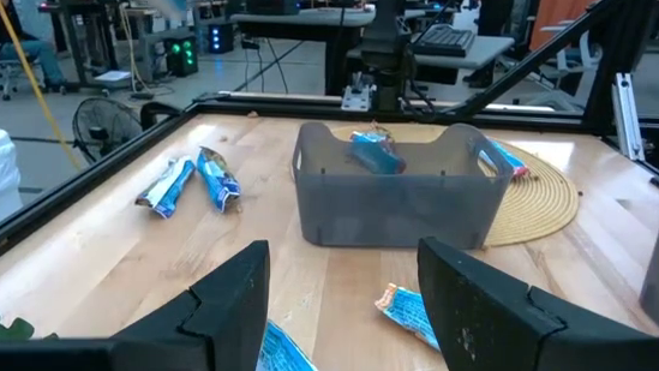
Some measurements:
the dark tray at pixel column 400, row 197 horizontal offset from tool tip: 7.5 cm to the right
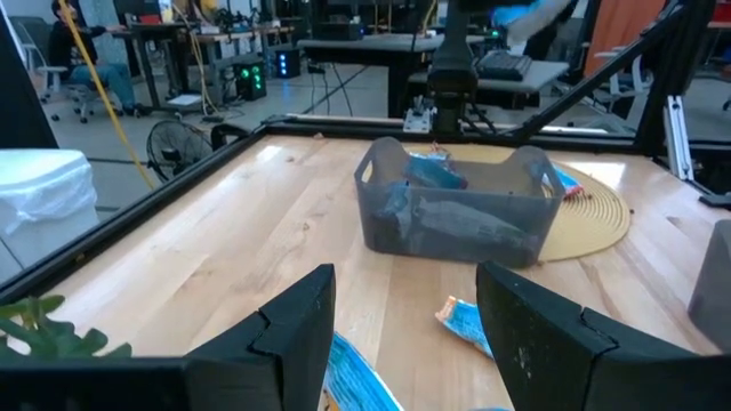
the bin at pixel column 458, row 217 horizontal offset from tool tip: 7.4 cm to the right
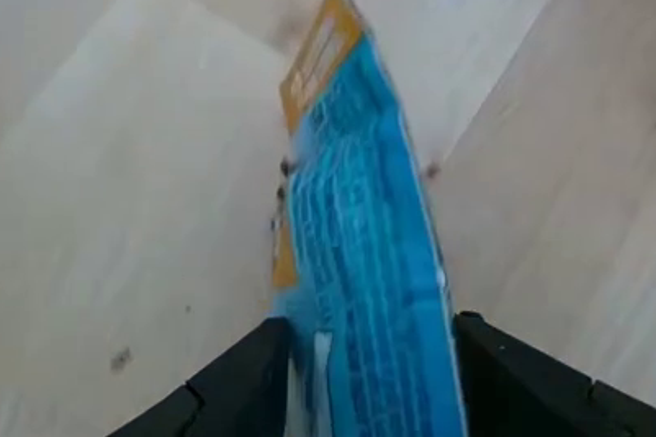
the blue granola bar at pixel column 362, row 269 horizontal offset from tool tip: 0.2 cm to the left
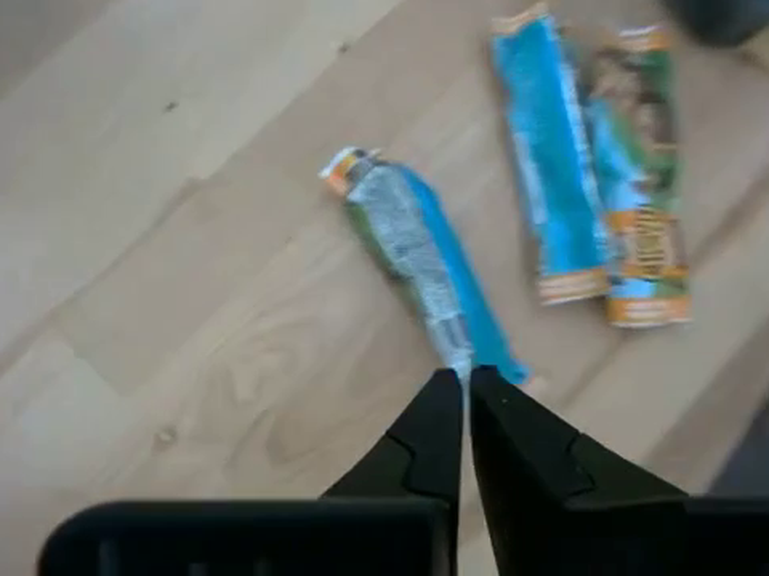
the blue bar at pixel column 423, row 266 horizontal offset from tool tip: 0.5 cm to the left
